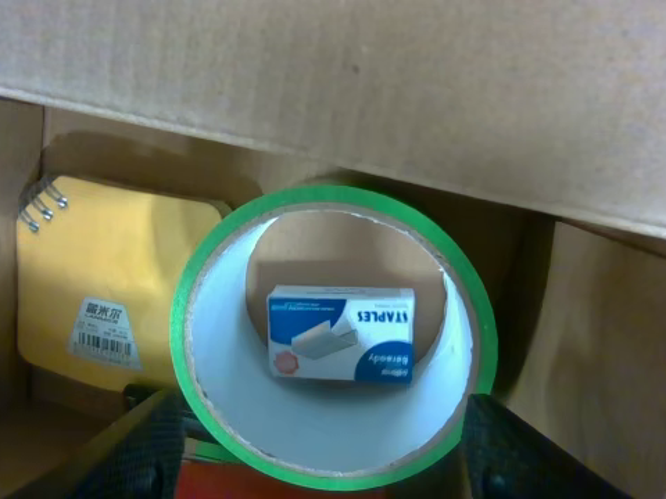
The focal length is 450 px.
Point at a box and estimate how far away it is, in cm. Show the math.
Position in the image: (339, 338)
Opposite edges: (270, 332), (411, 336)
Apparent span = √((411 − 270)² + (336 − 332)²) = 141 px
Real span ≈ 5.0 cm
Depth = focal length × real span ÷ apparent span = 450 × 5.0 ÷ 141 = 16.0 cm
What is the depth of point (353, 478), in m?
0.13
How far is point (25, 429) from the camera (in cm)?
16.9
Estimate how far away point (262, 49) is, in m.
0.06
